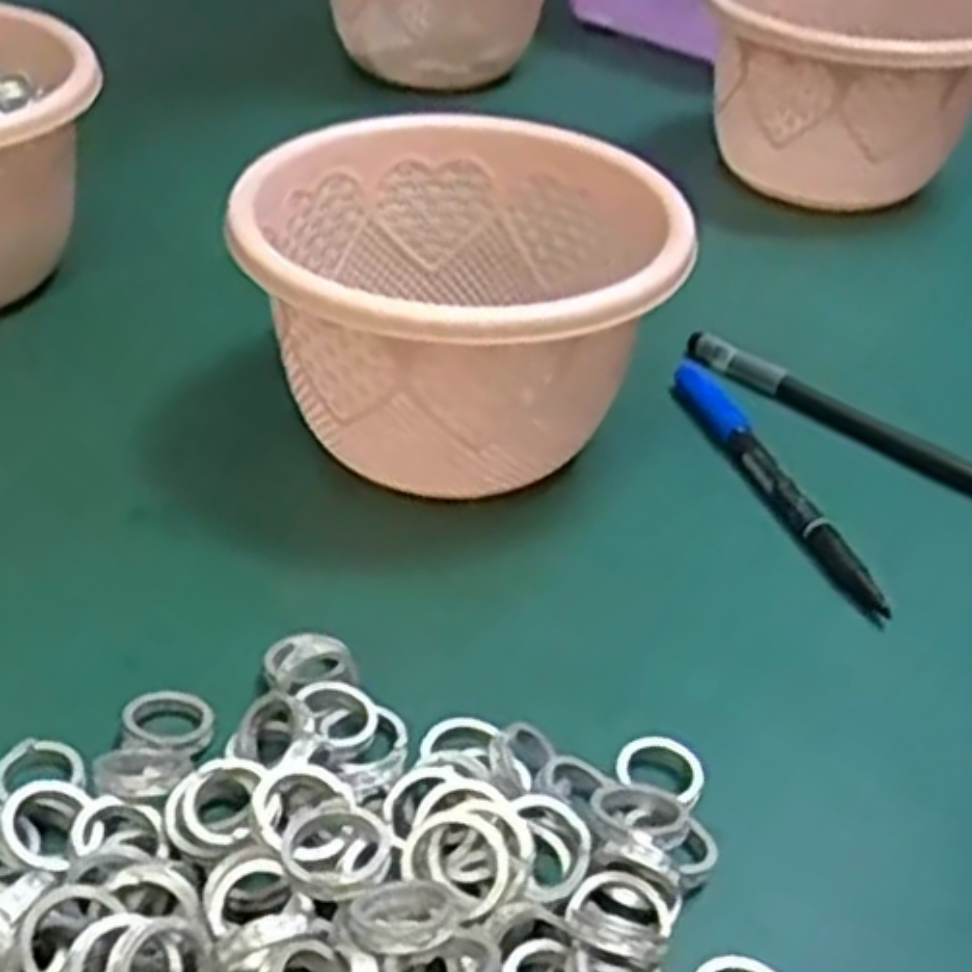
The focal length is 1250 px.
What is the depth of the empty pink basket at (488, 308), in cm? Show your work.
Edges: (225, 245), (696, 245)
Actual size across the line of sight ≈ 16.4 cm
Apparent size = 696 - 225 = 471 px
Depth = focal length * actual size / apparent size = 1250 * 16.4 / 471 = 43.5 cm
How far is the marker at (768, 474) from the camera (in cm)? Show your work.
Edges: (677, 367), (890, 620)
Actual size across the line of sight ≈ 11.8 cm
Apparent size = sqrt((890 - 677)^2 + (620 - 367)^2) = 331 px
Depth = focal length * actual size / apparent size = 1250 * 11.8 / 331 = 44.6 cm
